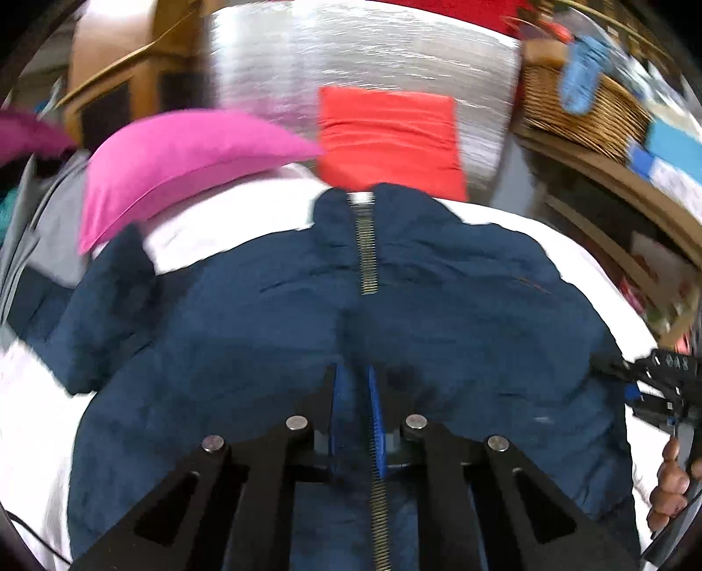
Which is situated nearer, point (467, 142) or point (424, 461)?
point (424, 461)

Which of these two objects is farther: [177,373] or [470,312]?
[470,312]

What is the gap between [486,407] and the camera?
0.501 ft

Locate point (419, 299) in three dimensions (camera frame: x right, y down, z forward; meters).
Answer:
(0.056, -0.001, 0.216)

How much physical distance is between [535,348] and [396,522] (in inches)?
6.48

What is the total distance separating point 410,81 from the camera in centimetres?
59.8

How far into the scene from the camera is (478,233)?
0.22 meters

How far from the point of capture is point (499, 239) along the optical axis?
224 mm

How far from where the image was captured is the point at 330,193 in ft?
0.82

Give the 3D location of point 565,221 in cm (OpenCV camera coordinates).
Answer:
(82.9, -31.0, 76.4)

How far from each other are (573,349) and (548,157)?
94.8 cm

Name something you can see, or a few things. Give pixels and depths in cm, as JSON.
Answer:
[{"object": "red cushion", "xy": [386, 136], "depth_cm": 58.8}, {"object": "zipper", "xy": [367, 246], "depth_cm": 23.4}, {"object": "pink pillow", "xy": [176, 154], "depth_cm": 26.1}, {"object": "jacket", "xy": [439, 308], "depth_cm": 21.0}]

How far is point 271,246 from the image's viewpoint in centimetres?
24.4

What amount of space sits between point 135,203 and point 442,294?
0.39 m

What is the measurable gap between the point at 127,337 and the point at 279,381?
0.14 meters

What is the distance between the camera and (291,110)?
2.153 ft

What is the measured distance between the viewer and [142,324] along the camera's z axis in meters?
0.18
